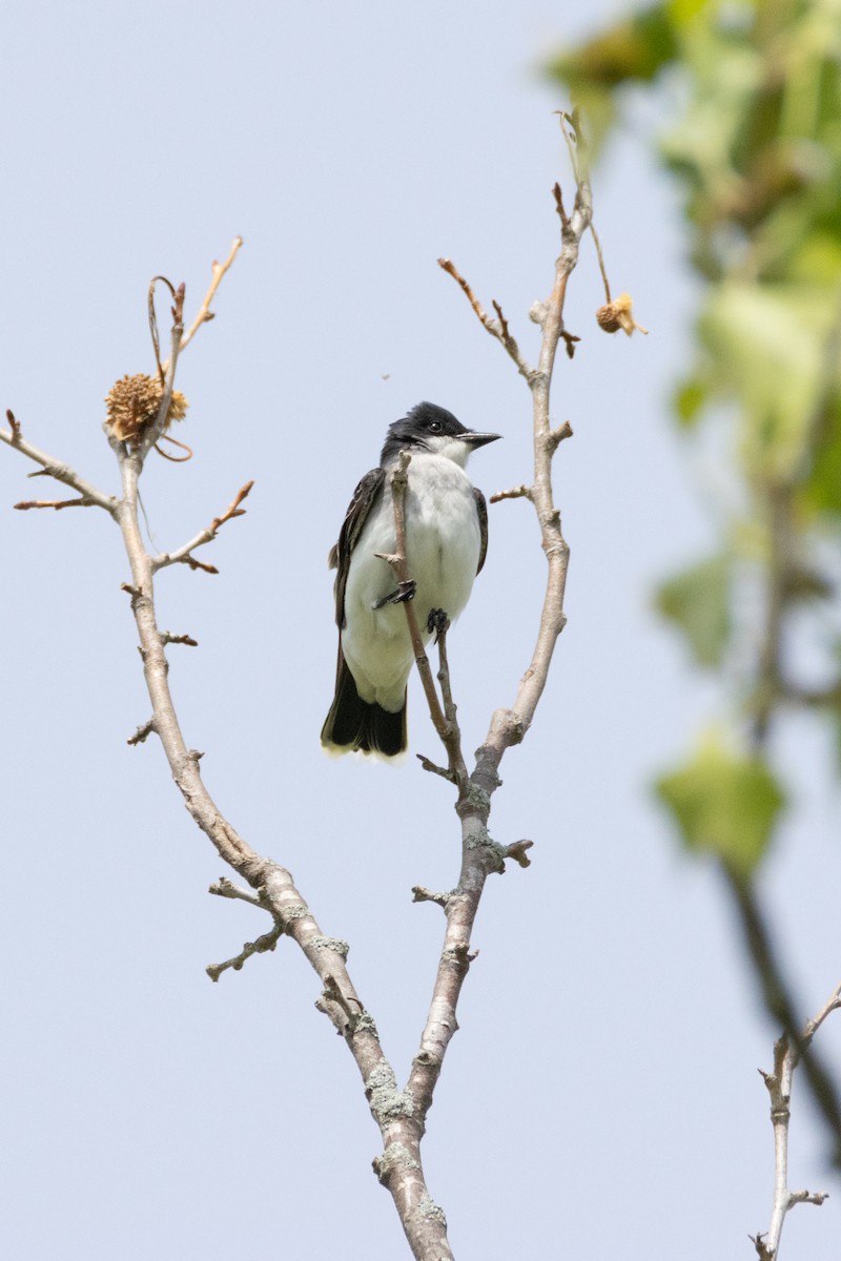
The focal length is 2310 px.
Given 2 ft, is the twig seen at (527, 685) nearer the camera than that?
No
Roughly how far is the dried seed pod seen at (139, 406) from the spot at (361, 552) in the actual scene? Use feet.
1.7 ft
Please determine how far apart the spot at (836, 156) and the twig seen at (527, 685) are. Use feet.
2.0 ft
Tell me the distance from the viewpoint to the dried seed pod seen at (139, 406). Use feet.
4.1 ft
Which of the spot at (684, 588) or the spot at (373, 629) is the shorter distance from the camera?
The spot at (684, 588)
